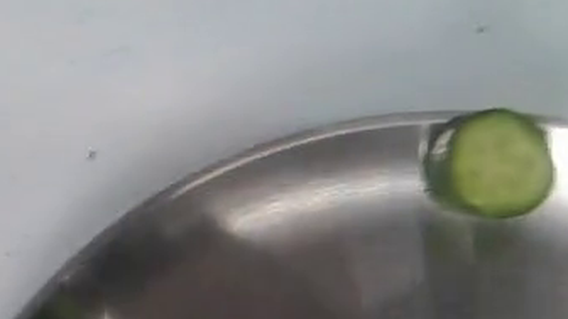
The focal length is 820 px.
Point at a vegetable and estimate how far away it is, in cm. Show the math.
Position in the image: (489, 166)
Edge pixels: (425, 162), (551, 162)
Apparent span = 551 - 425 = 126 px
Real span ≈ 3.2 cm
Distance = focal length · real span / apparent span = 820 · 3.2 / 126 = 20.8 cm
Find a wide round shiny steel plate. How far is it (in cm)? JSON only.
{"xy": [325, 301], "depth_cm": 21.7}
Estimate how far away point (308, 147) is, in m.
0.229
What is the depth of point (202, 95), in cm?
25.0
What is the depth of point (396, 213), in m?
0.222
